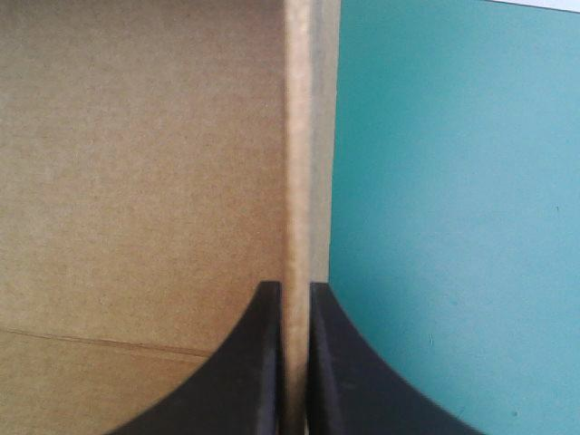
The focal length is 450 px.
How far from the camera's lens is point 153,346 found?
189 mm

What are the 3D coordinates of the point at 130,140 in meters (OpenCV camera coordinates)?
(-0.063, -0.022, 0.180)

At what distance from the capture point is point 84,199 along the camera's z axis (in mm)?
187

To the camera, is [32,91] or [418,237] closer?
[32,91]

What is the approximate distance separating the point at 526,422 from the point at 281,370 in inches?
12.95

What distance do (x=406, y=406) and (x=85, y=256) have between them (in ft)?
0.531

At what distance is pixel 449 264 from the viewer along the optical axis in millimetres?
398

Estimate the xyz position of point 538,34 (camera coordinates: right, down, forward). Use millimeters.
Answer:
(255, -165, 462)

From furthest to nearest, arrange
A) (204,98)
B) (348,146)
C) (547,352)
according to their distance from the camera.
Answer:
(348,146), (547,352), (204,98)

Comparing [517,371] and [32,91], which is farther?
[517,371]

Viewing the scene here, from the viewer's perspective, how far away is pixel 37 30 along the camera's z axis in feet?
0.596

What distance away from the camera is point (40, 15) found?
0.593 ft

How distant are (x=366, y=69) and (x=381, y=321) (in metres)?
0.278

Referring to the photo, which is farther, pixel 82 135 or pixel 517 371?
pixel 517 371

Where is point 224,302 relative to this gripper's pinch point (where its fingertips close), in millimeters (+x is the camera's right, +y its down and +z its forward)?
(-28, 11, 60)

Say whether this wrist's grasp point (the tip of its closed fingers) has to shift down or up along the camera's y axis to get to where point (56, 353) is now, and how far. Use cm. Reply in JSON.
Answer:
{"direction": "down", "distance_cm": 3.5}

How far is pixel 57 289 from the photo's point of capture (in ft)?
0.644

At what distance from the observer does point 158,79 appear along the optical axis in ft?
0.577

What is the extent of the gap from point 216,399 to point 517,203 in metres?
0.397

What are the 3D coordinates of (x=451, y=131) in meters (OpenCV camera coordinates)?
(0.162, -0.064, 0.447)

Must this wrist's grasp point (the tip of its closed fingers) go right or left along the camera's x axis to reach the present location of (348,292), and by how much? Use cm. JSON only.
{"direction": "right", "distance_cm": 5.3}

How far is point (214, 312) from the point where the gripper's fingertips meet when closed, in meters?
0.071

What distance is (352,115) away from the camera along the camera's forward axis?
1.603 feet

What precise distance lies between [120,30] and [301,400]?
0.150m

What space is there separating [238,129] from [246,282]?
0.061 m

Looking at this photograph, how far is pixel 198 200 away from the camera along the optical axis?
0.180 m

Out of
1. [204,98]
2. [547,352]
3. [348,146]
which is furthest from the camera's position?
[348,146]
